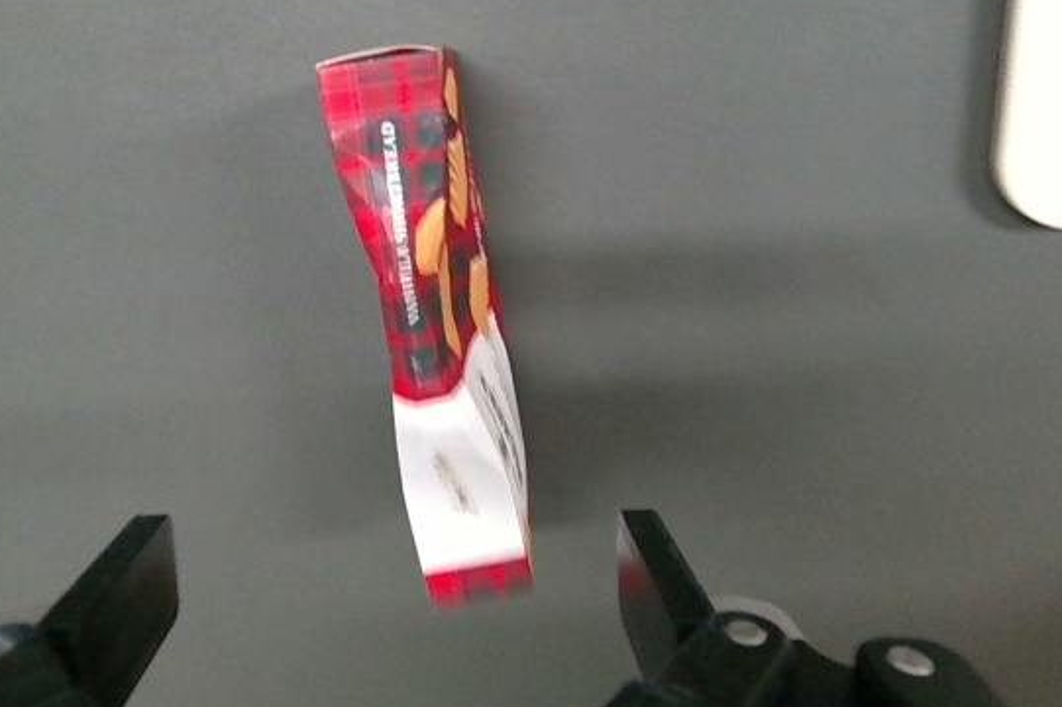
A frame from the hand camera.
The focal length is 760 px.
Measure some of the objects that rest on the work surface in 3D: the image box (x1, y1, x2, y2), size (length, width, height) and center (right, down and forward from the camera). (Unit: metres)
1. red plaid cookie box: [318, 47, 530, 603]; [0.204, 0.046, 0.108]; [-0.037, -0.019, 0.315] m

